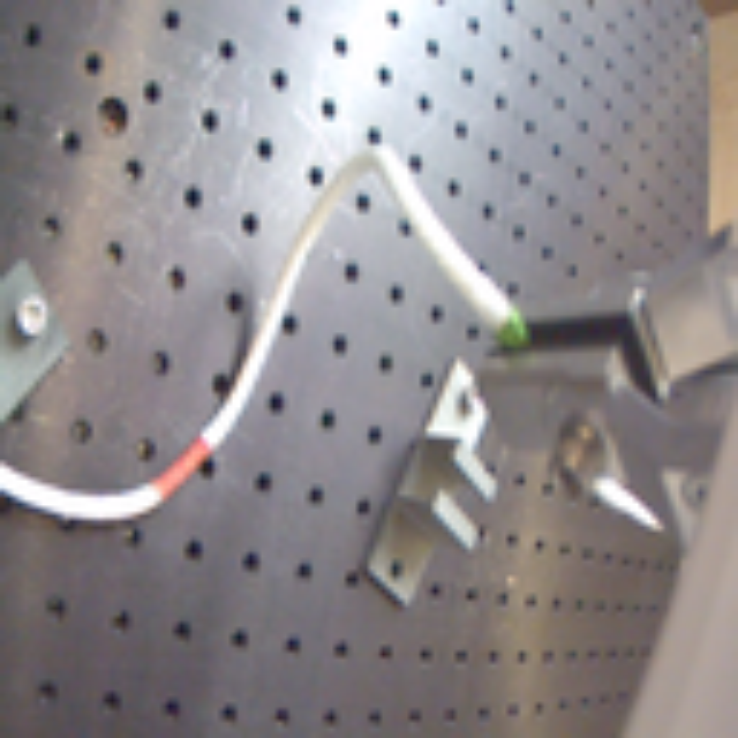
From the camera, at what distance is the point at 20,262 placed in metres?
0.17

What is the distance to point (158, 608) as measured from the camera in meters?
0.21

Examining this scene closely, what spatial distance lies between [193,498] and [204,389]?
0.104 ft

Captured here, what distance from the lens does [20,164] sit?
182 millimetres

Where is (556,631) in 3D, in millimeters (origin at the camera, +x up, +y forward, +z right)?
(-117, 344, 110)

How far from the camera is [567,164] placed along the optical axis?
347mm

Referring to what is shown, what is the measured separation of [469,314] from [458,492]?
0.07 meters

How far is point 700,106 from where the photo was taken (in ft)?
1.51

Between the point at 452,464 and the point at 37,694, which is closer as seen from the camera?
the point at 37,694

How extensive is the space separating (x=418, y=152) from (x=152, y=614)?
0.19m

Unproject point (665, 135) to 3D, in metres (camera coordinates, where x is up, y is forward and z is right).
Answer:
(0.139, 0.421, 0.226)

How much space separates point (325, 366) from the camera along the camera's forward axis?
25.4cm

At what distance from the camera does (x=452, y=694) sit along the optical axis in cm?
29.7

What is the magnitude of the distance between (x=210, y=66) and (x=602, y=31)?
283mm

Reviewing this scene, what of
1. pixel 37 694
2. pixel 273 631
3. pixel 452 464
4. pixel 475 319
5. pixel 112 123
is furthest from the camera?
pixel 475 319

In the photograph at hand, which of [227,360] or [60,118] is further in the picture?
[227,360]

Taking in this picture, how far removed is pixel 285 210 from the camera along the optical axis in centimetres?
24.2
